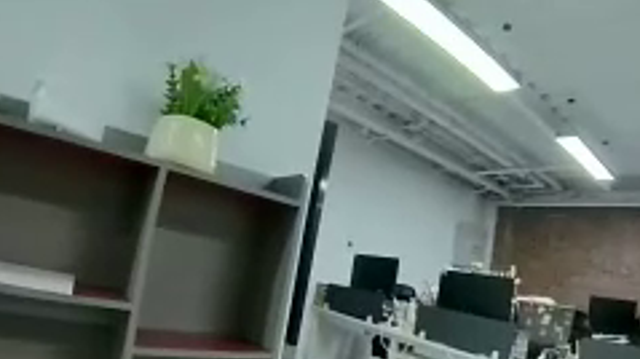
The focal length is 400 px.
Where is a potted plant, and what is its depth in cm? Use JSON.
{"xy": [202, 100], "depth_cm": 59.1}
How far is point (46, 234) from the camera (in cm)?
56.2
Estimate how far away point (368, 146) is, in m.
4.332
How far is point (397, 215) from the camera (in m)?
4.591
